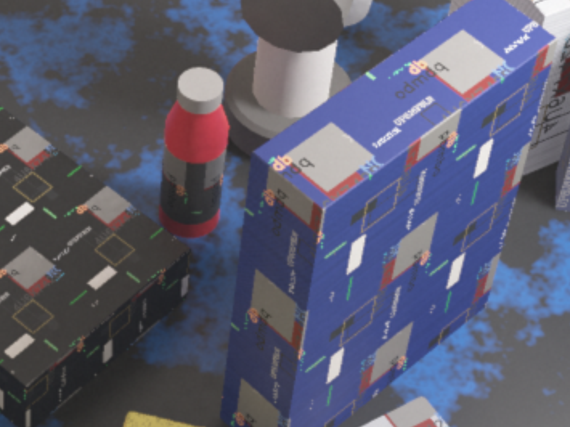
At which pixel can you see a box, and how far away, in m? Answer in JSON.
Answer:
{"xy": [8, 257], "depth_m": 1.401}

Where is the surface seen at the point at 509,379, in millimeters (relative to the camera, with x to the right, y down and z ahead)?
(150, 111, 1447)

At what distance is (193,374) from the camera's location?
1.43m

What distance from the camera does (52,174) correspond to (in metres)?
1.45

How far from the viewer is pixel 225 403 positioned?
1388 millimetres

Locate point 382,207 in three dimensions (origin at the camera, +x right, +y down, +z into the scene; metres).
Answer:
(0.056, -0.003, 1.237)

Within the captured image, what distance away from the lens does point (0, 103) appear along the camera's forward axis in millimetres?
1561

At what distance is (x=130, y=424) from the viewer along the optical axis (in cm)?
135.4

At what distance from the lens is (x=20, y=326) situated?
136.7 centimetres

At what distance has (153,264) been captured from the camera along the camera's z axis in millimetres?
1409

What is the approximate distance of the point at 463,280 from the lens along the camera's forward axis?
1.42m
